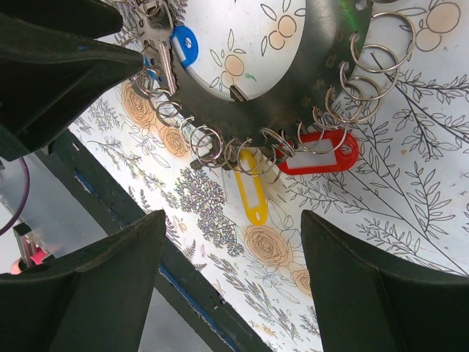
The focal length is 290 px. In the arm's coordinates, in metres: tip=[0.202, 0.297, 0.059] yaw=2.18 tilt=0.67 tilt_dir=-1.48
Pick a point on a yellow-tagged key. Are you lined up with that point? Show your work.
Yellow-tagged key: pixel (250, 186)
Going straight down, the gripper lands at: (274, 178)
Gap right in the image ~ -0.016 m
Gap up in the image ~ -0.012 m
Image right, in the arm's axes = (cos(yaw), sin(yaw)) = (cos(2.18), sin(2.18)) = (-0.572, 0.820)
Image up, in the arm's axes = (-sin(yaw), cos(yaw)) = (-0.820, -0.572)
Move = gap right * image right + gap up * image up = -0.016 * (-0.572, 0.820) + (-0.012) * (-0.820, -0.572) = (0.019, -0.006) m
New position = tip + move = (0.202, 0.297) + (0.019, -0.006) = (0.221, 0.291) m
Distance to move = sqrt(0.019**2 + (-0.006)**2) = 0.01992 m
Lined up (within 0.02 m)? 0.01992 < 0.02, so yes
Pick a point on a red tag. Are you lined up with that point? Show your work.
Red tag: pixel (339, 160)
Going straight down, the gripper lands at: (274, 178)
Gap right in the image ~ 0.038 m
Gap up in the image ~ 0.025 m
Image right, in the arm's axes = (cos(yaw), sin(yaw)) = (cos(2.18), sin(2.18)) = (-0.572, 0.820)
Image up, in the arm's axes = (-sin(yaw), cos(yaw)) = (-0.820, -0.572)
Move = gap right * image right + gap up * image up = 0.038 * (-0.572, 0.820) + 0.025 * (-0.820, -0.572) = (-0.042, 0.017) m
New position = tip + move = (0.202, 0.297) + (-0.042, 0.017) = (0.160, 0.314) m
Distance to move = sqrt((-0.042)**2 + 0.017**2) = 0.045 m
Lined up (within 0.02 m)? 0.045 >= 0.02, so no
